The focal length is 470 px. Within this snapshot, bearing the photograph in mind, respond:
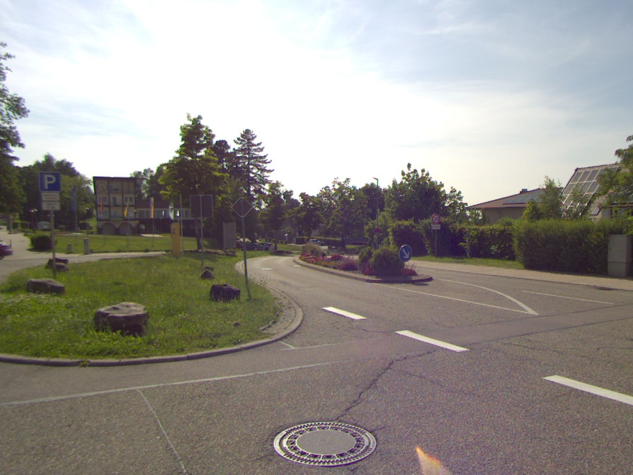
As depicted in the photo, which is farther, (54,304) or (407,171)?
(407,171)

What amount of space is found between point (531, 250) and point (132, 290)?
16885mm

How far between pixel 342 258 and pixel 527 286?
9248 mm

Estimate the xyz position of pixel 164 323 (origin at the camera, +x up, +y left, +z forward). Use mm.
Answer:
(-1259, 2301, 7332)

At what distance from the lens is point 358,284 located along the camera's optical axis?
14.8m

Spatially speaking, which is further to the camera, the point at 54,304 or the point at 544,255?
the point at 544,255

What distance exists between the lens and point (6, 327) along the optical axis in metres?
6.84

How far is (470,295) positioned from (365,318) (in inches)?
174

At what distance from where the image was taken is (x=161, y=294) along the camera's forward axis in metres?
10.2

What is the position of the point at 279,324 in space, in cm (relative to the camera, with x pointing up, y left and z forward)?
(-145, 63, 821)

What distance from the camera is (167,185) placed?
37507 millimetres

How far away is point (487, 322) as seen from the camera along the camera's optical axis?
832cm

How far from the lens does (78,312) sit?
24.0 ft

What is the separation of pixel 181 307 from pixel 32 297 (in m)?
2.69

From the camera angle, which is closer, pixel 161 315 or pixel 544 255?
pixel 161 315

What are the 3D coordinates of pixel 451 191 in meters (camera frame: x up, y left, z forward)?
(4.36, -13.34, 45.24)

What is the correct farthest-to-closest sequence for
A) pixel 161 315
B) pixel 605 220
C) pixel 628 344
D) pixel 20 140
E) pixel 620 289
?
pixel 20 140
pixel 605 220
pixel 620 289
pixel 161 315
pixel 628 344

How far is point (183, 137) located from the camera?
35.4 m

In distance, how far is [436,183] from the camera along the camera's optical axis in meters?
45.6

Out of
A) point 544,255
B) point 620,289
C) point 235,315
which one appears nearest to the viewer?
point 235,315

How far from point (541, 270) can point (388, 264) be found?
671 cm

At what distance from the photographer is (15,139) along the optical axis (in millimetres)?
43448

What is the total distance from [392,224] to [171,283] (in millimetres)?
29072
